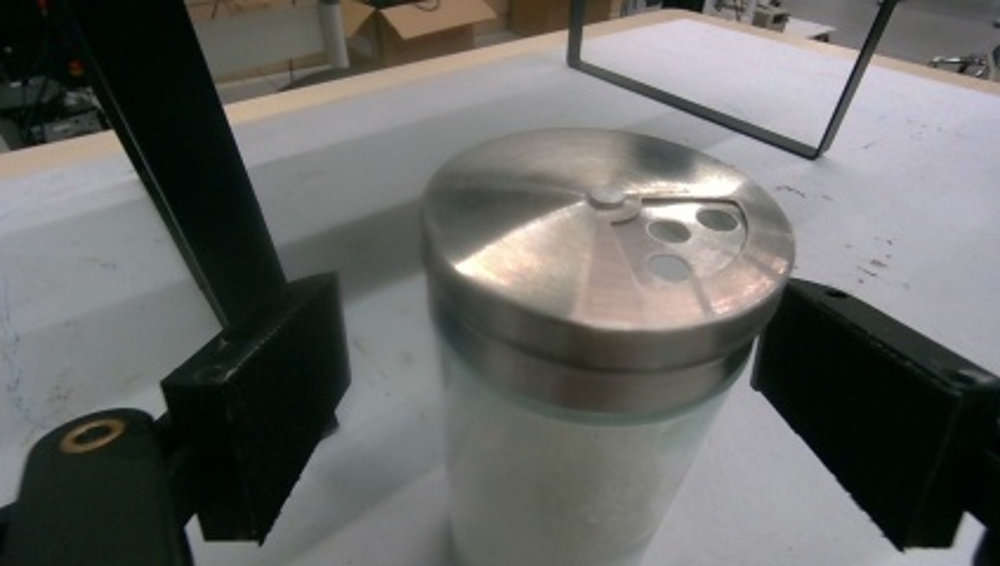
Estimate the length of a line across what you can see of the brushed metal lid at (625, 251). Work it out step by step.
Real size ~ 4.3 cm
Opposite edges: (425, 251), (793, 251)
Size in pixels = 793 - 425 = 368 px
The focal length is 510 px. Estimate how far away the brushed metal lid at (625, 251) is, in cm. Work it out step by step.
Distance from the camera = focal length * real size / size in pixels = 510 * 4.3 / 368 = 6.0 cm
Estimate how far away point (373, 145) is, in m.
0.301
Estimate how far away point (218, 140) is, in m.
0.090
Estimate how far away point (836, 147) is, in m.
0.316
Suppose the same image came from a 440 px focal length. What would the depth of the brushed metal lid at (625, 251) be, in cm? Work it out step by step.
Distance from the camera = focal length * real size / size in pixels = 440 * 4.3 / 368 = 5.1 cm
